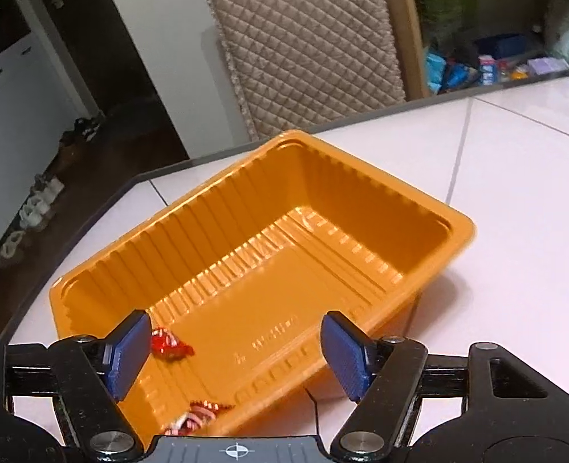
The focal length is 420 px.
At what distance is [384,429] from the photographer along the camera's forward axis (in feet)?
0.208

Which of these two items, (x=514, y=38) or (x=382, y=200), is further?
(x=514, y=38)

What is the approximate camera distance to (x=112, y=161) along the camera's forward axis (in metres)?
2.392

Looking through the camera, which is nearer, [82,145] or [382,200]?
[382,200]

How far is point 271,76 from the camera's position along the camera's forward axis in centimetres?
104.5

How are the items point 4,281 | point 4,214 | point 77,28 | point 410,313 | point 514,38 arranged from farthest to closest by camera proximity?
point 77,28 → point 4,214 → point 4,281 → point 514,38 → point 410,313

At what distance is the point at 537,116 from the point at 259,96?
0.781 m

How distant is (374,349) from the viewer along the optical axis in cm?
10.2

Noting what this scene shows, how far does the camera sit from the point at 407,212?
11.80 inches

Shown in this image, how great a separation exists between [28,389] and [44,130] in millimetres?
2859

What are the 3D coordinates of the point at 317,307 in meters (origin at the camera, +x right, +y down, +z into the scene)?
(0.026, 0.059, 0.330)

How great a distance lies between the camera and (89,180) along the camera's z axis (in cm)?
230.6

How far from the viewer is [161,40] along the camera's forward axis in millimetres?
1205

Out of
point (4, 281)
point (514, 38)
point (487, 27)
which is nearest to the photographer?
point (514, 38)

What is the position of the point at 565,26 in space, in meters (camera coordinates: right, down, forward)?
(0.816, -0.558, 0.907)

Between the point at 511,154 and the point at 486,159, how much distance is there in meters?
0.030

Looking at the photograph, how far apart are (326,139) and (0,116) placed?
2330mm

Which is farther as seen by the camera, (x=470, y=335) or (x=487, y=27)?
(x=487, y=27)

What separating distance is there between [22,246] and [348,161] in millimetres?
2150

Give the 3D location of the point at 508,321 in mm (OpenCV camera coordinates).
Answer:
(164, 65, 274)

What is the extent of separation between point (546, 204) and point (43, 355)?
0.393m

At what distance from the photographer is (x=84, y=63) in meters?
2.686

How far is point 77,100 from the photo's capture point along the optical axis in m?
2.774
